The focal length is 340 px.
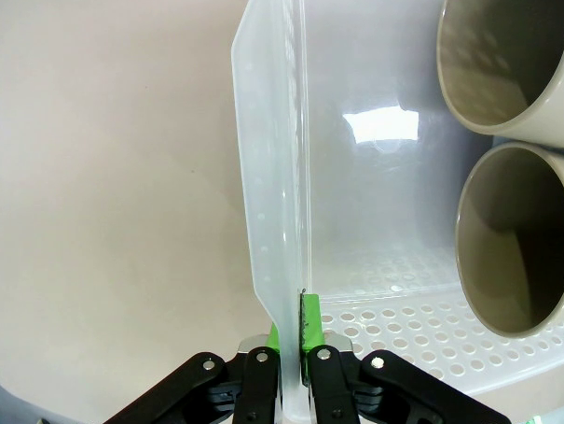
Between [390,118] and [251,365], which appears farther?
[390,118]

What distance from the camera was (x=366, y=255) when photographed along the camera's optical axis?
0.22m

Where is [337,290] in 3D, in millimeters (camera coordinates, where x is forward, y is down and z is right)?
(229, 55, 38)

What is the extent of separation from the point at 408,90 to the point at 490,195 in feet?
0.26

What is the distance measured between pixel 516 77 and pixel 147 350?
33.7 centimetres

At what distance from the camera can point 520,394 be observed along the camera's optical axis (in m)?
0.26

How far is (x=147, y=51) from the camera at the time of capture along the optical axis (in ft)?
0.55

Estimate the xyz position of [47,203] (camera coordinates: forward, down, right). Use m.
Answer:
(0.209, -0.007, -0.175)

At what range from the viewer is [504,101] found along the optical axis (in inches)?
6.20

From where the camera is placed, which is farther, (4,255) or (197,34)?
(4,255)

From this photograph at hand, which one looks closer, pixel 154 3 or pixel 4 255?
pixel 154 3

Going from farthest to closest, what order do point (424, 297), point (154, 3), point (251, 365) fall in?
point (424, 297) → point (154, 3) → point (251, 365)

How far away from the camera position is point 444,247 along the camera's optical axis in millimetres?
214

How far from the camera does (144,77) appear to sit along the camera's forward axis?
0.572ft

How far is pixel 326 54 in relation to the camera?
0.18 m

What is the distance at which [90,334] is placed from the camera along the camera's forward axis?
0.834 ft

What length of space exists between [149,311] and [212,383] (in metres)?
0.17

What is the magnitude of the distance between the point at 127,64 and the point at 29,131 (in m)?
0.10

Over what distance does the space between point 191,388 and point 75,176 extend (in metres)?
0.18

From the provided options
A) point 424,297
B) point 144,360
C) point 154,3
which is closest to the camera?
point 154,3

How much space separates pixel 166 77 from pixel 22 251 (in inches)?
7.81

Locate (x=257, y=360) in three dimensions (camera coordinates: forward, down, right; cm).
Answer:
(9.8, 4.6, -0.8)

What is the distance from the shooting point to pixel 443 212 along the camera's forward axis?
20.5 cm
